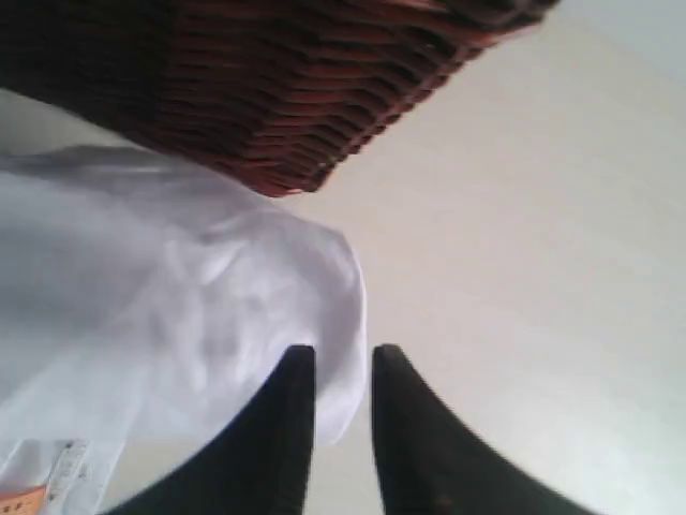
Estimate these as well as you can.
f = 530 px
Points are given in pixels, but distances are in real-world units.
Q: Please estimate how far pixel (279, 277) lies from pixel (613, 245).
A: Roughly 0.267 m
Q: Find the difference in distance from the camera, pixel (628, 201) versus pixel (424, 441).
A: Roughly 0.350 m
Q: Identify the one closer to the camera: pixel (671, 467) or pixel (366, 253).
A: Pixel (366, 253)
